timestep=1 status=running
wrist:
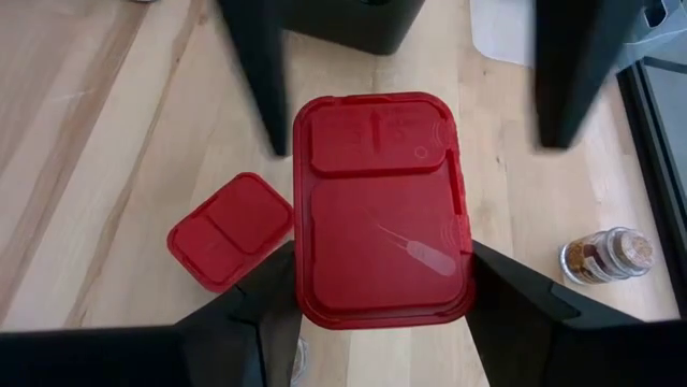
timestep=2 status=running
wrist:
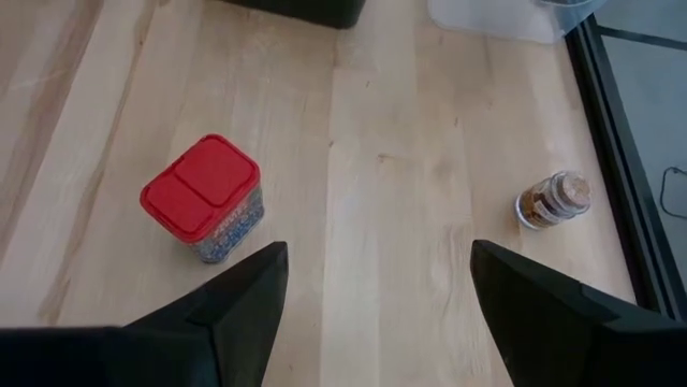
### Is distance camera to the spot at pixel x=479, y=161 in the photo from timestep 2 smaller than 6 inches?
no

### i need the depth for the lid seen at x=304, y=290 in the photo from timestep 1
3 inches

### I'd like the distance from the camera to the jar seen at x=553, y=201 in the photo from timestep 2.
12 inches

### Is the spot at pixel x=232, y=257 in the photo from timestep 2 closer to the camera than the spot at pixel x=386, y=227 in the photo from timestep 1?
no

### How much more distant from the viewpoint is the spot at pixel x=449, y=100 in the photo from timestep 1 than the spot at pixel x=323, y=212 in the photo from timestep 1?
11 inches

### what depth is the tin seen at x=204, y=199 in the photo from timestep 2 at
8 inches

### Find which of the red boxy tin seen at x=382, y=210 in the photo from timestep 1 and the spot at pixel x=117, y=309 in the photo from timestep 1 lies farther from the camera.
the spot at pixel x=117, y=309 in the photo from timestep 1

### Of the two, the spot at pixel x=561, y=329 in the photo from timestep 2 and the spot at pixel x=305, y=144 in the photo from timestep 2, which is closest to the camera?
the spot at pixel x=561, y=329 in the photo from timestep 2

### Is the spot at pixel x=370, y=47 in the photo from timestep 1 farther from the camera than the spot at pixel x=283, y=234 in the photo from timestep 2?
yes

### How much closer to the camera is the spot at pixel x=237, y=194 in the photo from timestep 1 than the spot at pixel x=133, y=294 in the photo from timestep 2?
2 inches

